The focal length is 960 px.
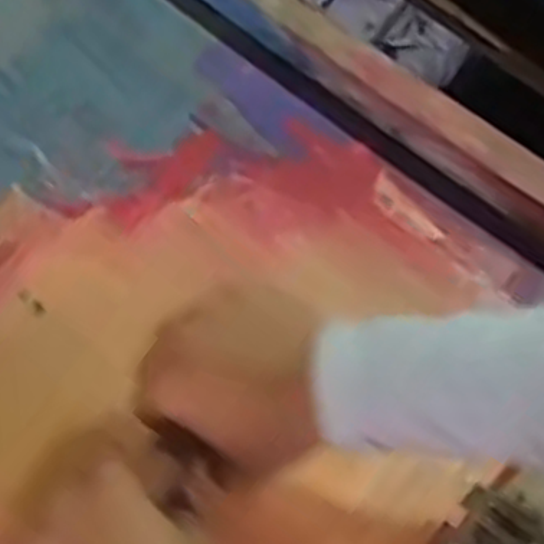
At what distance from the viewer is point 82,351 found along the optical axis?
0.623 m

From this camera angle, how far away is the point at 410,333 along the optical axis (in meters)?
0.455

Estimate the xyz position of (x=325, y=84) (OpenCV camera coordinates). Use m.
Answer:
(0.037, -0.133, 0.708)

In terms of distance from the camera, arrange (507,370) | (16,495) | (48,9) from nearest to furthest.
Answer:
(507,370) < (16,495) < (48,9)

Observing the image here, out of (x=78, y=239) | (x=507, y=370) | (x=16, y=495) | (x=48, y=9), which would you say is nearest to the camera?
(x=507, y=370)

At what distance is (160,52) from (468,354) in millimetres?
365

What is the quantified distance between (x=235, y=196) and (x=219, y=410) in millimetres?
234

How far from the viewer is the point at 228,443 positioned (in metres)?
0.473

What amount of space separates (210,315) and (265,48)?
0.301m

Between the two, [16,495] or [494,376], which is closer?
[494,376]

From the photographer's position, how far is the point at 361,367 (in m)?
0.459

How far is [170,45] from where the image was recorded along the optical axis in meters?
0.709

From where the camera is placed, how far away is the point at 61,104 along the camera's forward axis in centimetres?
68.3

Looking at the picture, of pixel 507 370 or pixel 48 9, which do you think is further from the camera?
pixel 48 9

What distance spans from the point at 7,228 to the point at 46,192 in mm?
38

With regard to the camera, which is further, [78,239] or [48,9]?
[48,9]

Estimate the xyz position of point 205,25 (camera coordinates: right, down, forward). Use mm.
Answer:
(-52, -185, 736)

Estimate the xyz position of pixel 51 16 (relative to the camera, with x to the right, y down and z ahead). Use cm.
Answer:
(-16.5, -19.1, 71.6)

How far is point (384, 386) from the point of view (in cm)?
45.6

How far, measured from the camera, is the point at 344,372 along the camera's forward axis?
1.515ft

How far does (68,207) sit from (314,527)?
270 millimetres

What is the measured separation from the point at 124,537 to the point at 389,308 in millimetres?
275

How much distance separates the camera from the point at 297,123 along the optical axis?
0.702 m
